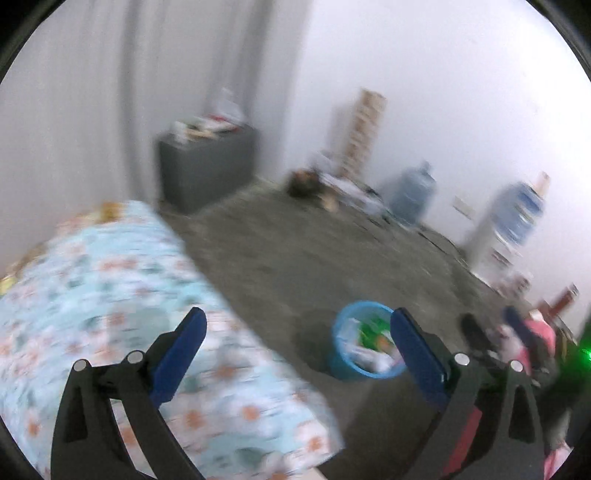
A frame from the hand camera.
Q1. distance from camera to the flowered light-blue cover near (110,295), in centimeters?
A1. Roughly 25 centimeters from the viewpoint.

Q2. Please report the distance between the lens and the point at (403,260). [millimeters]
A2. Depth: 1223 millimeters.

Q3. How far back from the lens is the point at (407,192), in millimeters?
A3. It's about 1388 millimeters away.

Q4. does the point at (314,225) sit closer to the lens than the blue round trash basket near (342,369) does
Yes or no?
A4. No

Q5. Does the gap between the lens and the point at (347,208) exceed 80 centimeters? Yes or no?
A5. Yes

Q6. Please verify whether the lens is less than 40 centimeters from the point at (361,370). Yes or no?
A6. No

